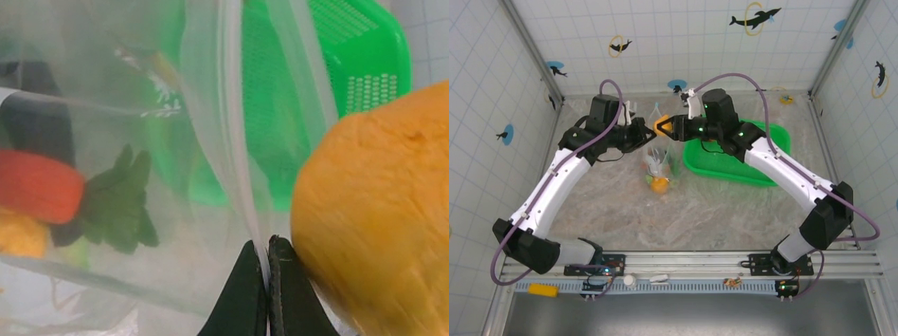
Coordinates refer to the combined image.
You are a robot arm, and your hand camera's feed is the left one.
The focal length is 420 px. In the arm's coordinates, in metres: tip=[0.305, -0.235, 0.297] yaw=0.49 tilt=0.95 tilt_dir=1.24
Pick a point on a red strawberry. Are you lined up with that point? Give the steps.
Red strawberry: pixel (38, 185)
Going straight down, the gripper lands at: (267, 261)
Error right in the picture ≈ 0.028 m (as if seen from straight overhead; perspective puts the point's pixel left of the landing spot)
Error up in the picture ≈ 0.008 m
Picture right, in the arm's axes = (cos(yaw), sin(yaw)) = (cos(0.49), sin(0.49)) = (0.882, 0.471)
Picture up, in the arm's axes = (-sin(yaw), cos(yaw)) = (-0.471, 0.882)
Move = error right × picture right + error up × picture up = 0.028 × (0.882, 0.471) + 0.008 × (-0.471, 0.882) = (0.021, 0.020) m
Goal = tip + move = (0.305, -0.235) + (0.021, 0.020) = (0.326, -0.215) m
Distance to move = √(0.021² + 0.020²) = 0.029 m
Lined up (within 0.02 m)? 0.029 ≥ 0.02, so no
